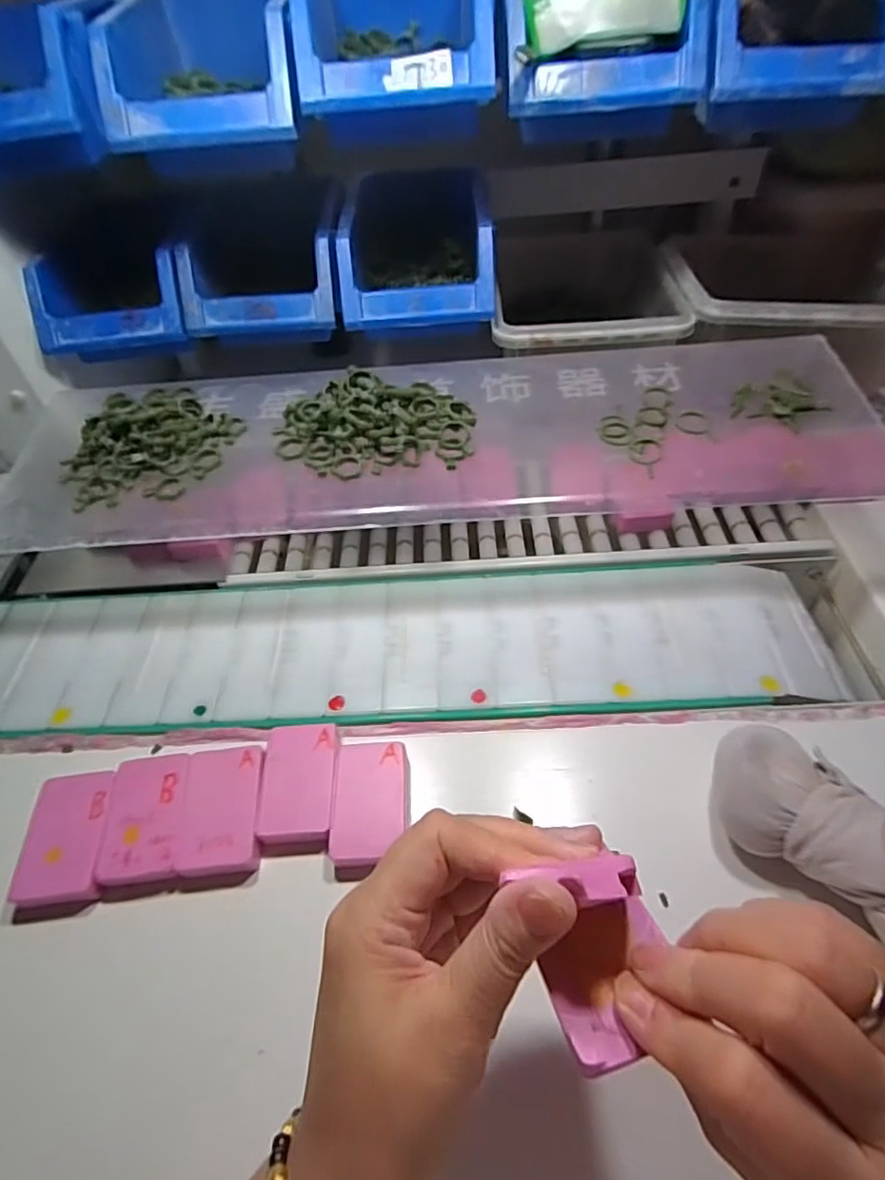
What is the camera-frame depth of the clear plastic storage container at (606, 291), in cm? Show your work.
Edges: (491, 329), (694, 315)
Physical span across the line of sight ≈ 19.1 cm
Span in pixels = √((694 − 491)² + (329 − 315)²) = 203 px
Focal length ≈ 590 px
Distance = focal length × physical span ÷ span in pixels = 590 × 19.1 ÷ 203 = 55.5 cm
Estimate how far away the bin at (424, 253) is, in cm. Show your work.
Edges: (415, 171), (415, 334)
Physical span across the line of sight ≈ 14.1 cm
Span in pixels = 334 − 171 = 163 px
Distance = focal length × physical span ÷ span in pixels = 590 × 14.1 ÷ 163 = 51.0 cm
